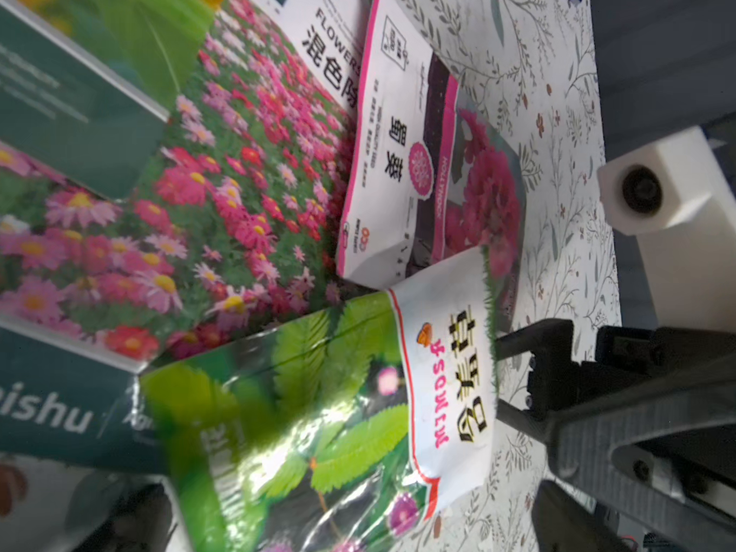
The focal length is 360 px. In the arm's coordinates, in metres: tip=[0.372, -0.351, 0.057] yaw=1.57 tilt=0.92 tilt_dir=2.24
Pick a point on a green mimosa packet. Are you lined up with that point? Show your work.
Green mimosa packet: at (320, 449)
Where the gripper would land if lowered straight down: (293, 476)
Offset right in the picture ≈ 0.009 m
Offset up in the picture ≈ 0.006 m
Picture right, in the arm's axes = (cos(yaw), sin(yaw)) = (cos(1.57), sin(1.57)) = (0.001, 1.000)
Picture up, in the arm's axes = (-sin(yaw), cos(yaw)) = (-1.000, 0.001)
Move = offset right * picture right + offset up * picture up = 0.009 * (0.001, 1.000) + 0.006 * (-1.000, 0.001) = (-0.006, 0.009) m
Goal = tip + move = (0.372, -0.351) + (-0.006, 0.009) = (0.366, -0.342) m
Distance to move = sqrt((-0.006)^2 + 0.009^2) = 0.011 m
Lined up (within 0.02 m)? 0.011 < 0.02, so yes
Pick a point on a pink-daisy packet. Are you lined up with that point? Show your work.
Pink-daisy packet: at (172, 208)
Where the gripper would land if lowered straight down: (293, 476)
Offset right in the picture ≈ -0.033 m
Offset up in the picture ≈ 0.073 m
Picture right, in the arm's axes = (cos(yaw), sin(yaw)) = (cos(1.57), sin(1.57)) = (0.001, 1.000)
Picture up, in the arm's axes = (-sin(yaw), cos(yaw)) = (-1.000, 0.001)
Move = offset right * picture right + offset up * picture up = -0.033 * (0.001, 1.000) + 0.073 * (-1.000, 0.001) = (-0.073, -0.033) m
Goal = tip + move = (0.372, -0.351) + (-0.073, -0.033) = (0.299, -0.384) m
Distance to move = sqrt((-0.073)^2 + (-0.033)^2) = 0.080 m
Lined up (within 0.02 m)? 0.080 >= 0.02, so no
